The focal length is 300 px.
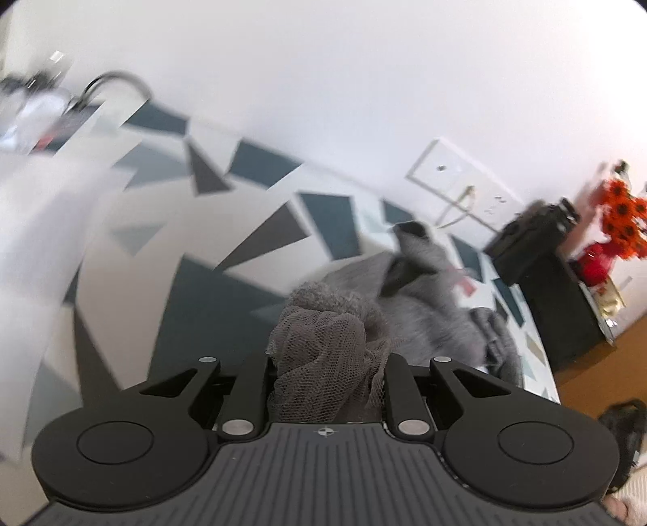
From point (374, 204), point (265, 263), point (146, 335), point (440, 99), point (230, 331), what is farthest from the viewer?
point (374, 204)

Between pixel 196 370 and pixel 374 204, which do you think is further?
pixel 374 204

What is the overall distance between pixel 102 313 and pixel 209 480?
21.8 centimetres

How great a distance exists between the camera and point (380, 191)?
21.55 inches

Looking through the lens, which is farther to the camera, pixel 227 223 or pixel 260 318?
pixel 227 223

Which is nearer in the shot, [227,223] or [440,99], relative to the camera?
[227,223]

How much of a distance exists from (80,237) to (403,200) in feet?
1.732

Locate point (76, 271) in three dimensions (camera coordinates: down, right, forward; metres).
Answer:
(0.003, -0.216, 0.197)

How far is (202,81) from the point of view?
378 mm

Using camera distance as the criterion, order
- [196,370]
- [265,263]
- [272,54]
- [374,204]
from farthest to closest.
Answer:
[374,204], [272,54], [265,263], [196,370]

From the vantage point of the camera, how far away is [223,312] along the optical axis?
255mm

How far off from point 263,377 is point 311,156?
46.5 cm

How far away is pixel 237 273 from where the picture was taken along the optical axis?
0.289 meters

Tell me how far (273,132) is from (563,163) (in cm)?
61.8

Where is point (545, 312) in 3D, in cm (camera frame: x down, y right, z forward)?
(10.7, 53.2, 58.2)

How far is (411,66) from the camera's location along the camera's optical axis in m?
0.377

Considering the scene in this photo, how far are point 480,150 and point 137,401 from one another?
60.0 cm

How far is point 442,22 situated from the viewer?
1.043 feet

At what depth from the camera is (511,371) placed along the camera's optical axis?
354mm

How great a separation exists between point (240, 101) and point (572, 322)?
80.0 cm

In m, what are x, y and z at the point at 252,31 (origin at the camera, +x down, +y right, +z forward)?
(-0.341, -0.104, 0.330)

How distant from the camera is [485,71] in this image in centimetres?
37.0

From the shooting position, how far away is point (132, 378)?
0.179 meters
